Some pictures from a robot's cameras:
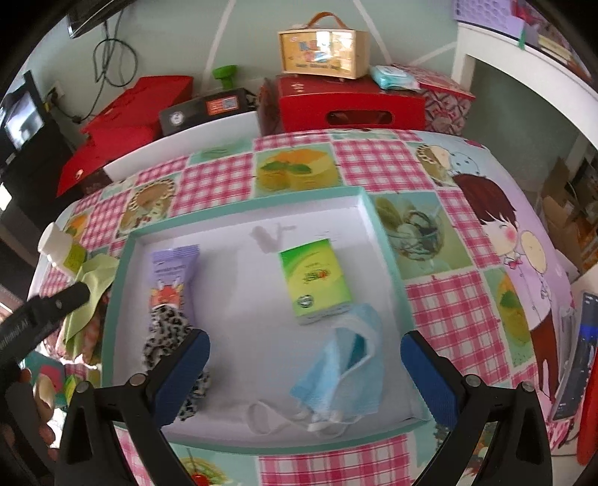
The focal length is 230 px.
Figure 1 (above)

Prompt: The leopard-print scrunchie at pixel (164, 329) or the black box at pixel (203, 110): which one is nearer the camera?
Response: The leopard-print scrunchie

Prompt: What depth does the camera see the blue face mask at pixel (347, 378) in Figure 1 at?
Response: Approximately 0.124 meters

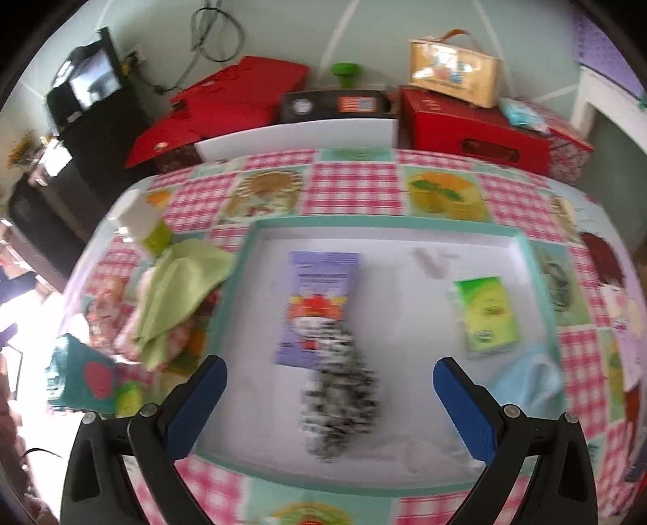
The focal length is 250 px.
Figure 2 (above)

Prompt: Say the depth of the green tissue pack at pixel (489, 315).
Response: Approximately 0.167 meters

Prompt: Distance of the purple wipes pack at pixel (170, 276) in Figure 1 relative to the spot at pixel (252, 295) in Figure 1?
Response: Approximately 0.086 meters

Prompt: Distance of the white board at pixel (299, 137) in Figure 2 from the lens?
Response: Approximately 0.395 meters

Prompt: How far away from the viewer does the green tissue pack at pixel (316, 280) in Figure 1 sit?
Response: Approximately 0.184 meters

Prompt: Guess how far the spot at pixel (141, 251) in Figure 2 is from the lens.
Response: Approximately 0.251 meters

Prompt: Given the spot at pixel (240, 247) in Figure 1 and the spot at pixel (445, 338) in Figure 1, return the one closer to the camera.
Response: The spot at pixel (445, 338) in Figure 1

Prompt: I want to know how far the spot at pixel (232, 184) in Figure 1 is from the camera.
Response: Approximately 0.296 meters

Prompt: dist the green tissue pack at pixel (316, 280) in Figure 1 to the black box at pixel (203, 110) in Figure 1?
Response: Approximately 0.401 meters

